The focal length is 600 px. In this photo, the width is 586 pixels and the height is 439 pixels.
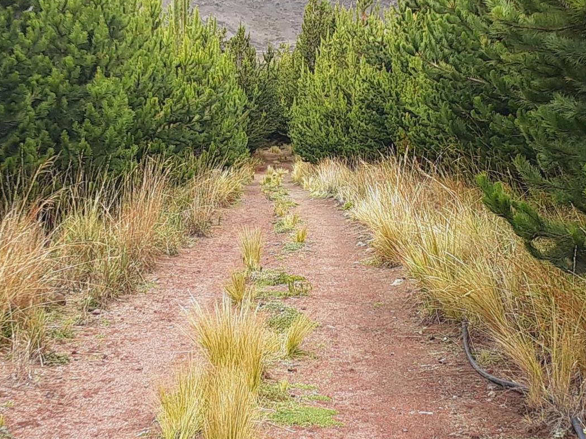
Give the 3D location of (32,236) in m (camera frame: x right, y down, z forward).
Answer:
(-2.29, 0.15, 5.33)

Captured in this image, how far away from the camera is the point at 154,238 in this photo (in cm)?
775

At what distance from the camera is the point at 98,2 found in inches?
305

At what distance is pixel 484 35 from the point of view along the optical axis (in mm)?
5524

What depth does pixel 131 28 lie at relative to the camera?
28.9ft

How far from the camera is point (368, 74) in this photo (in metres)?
13.7

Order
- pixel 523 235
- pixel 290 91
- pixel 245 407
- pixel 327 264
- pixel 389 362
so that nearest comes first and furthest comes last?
1. pixel 245 407
2. pixel 523 235
3. pixel 389 362
4. pixel 327 264
5. pixel 290 91

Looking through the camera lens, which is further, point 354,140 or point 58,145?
point 354,140

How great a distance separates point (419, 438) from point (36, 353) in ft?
8.64

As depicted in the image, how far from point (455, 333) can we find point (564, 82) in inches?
82.7

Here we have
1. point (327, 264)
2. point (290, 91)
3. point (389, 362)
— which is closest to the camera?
point (389, 362)

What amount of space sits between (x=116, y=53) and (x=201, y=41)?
7453mm

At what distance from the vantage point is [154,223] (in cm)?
775

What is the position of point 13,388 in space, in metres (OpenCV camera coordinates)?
(-1.71, 1.03, 3.72)

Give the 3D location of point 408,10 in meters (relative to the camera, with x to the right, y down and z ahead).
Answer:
(2.12, -3.85, 11.09)

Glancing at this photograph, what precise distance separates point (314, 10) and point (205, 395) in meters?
31.2

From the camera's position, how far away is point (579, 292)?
383cm

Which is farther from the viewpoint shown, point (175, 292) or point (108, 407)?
point (175, 292)

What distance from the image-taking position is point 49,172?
645 cm

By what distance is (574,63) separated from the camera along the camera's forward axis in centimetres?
328

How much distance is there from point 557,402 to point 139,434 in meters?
2.18

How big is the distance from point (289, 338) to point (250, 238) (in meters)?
3.41
